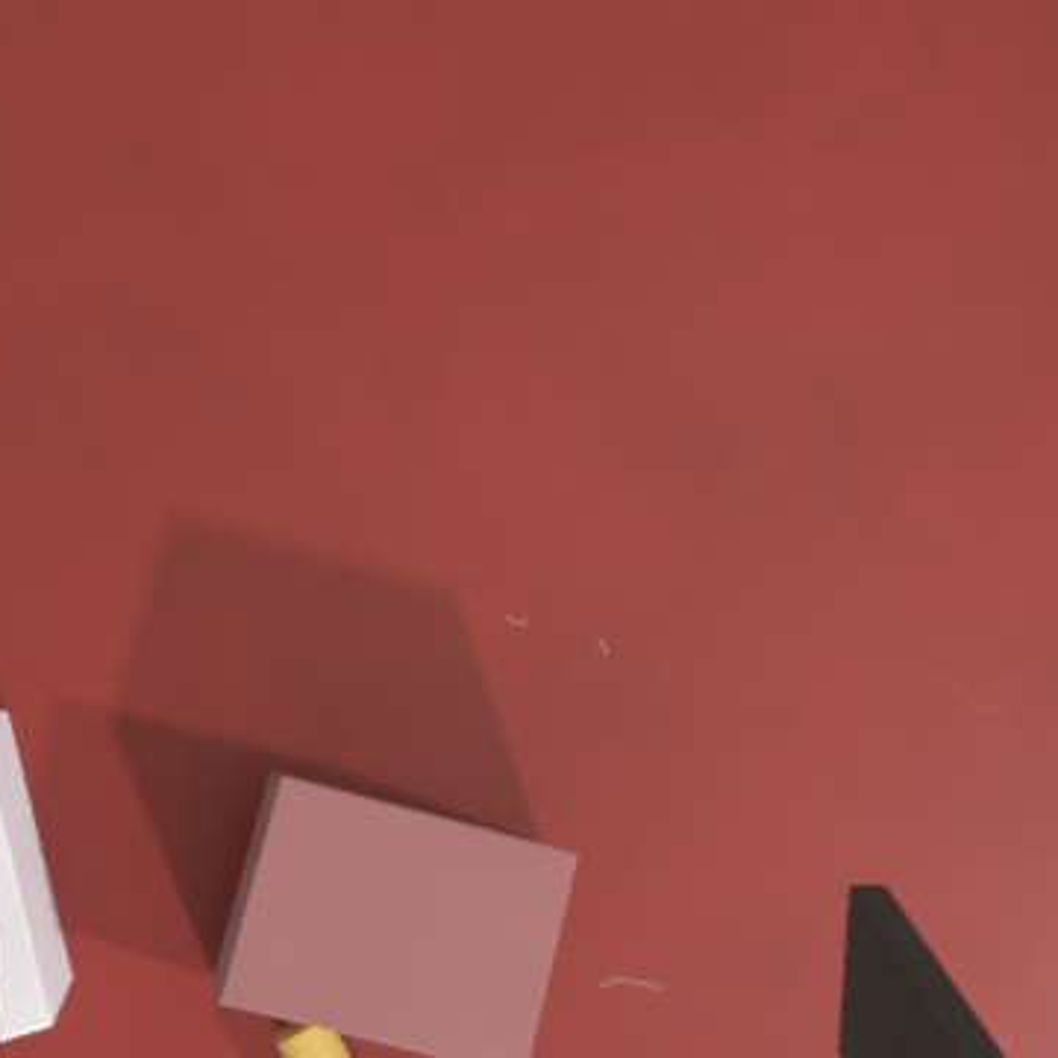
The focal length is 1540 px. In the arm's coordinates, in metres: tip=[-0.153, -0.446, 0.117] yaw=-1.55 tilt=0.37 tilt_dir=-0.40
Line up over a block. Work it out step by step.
Block: pixel (392, 924)
Going straight down, the gripper lands at: (317, 873)
Offset right in the image ~ 0.012 m
Offset up in the image ~ -0.008 m
Image right, in the arm's axes = (cos(yaw), sin(yaw)) = (cos(-1.55), sin(-1.55)) = (0.021, -1.000)
Image up, in the arm's axes = (-sin(yaw), cos(yaw)) = (1.000, 0.021)
Move = offset right * image right + offset up * image up = 0.012 * (0.021, -1.000) + (-0.008) * (1.000, 0.021) = (-0.008, -0.012) m
Goal = tip + move = (-0.153, -0.446) + (-0.008, -0.012) = (-0.161, -0.458) m
Length of the move = sqrt((-0.008)**2 + (-0.012)**2) = 0.014 m
Lined up before moving (within 0.02 m)? 0.014 < 0.02, so yes
